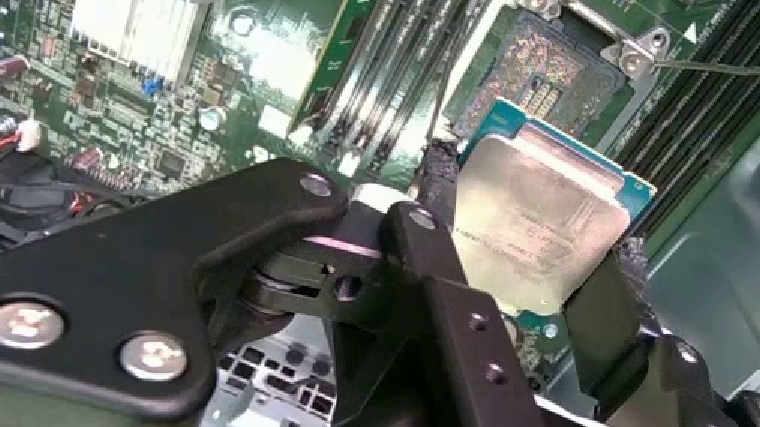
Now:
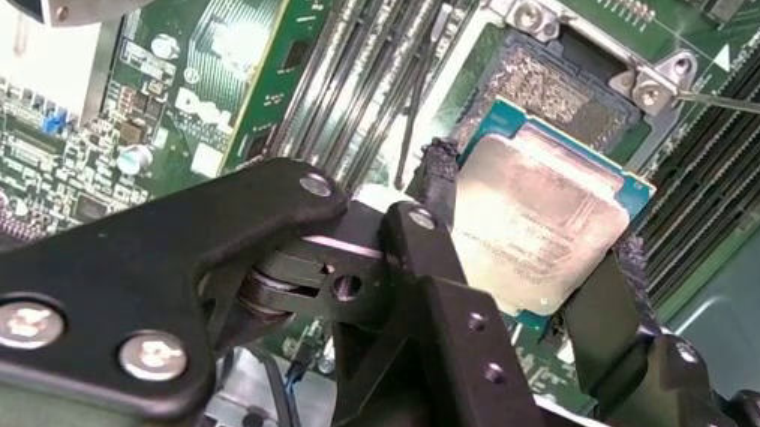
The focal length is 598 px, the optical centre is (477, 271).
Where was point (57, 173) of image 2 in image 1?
[146, 131]
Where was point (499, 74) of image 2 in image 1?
[513, 46]
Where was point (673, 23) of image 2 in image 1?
[650, 5]
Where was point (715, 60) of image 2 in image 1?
[684, 35]
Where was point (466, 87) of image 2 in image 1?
[486, 57]
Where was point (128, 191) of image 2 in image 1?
[204, 146]
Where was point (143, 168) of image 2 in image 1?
[219, 126]
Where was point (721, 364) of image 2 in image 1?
[692, 283]
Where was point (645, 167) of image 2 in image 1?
[630, 123]
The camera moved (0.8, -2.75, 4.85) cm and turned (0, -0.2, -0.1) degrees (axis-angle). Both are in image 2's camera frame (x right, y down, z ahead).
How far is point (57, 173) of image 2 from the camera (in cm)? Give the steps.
Same point in image 1: (146, 131)
Lens distortion: small
With the camera's turn undone = (146, 131) rotated by (0, 0.2, 0.1) degrees = (149, 131)
Disparity in x = 149 - 57 = 92 px
Pixels from centre = 149 - 477 = -328 px
Depth = (focal length · move right - pixels from centre · move ahead) / disparity = (598 · 0.8 - (-328) · 4.85) / 92 = (478.4 - (-1590.8)) / 92 = 2069.2 / 92 = 22.5 cm
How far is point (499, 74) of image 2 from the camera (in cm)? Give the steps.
Same point in image 1: (513, 46)
Lens distortion: small
With the camera's turn undone = (513, 46) rotated by (0, 0.2, 0.1) degrees = (515, 46)
Disparity in y = 46 - 74 = -28 px
Pixels from centre = 46 - 271 = -225 px
Depth = (focal length · move down - pixels from centre · move ahead) / disparity = (598 · (-2.75) - (-225) · 4.85) / (-28) = (-1644.5 - (-1091.25)) / (-28) = -553.25 / (-28) = 19.8 cm
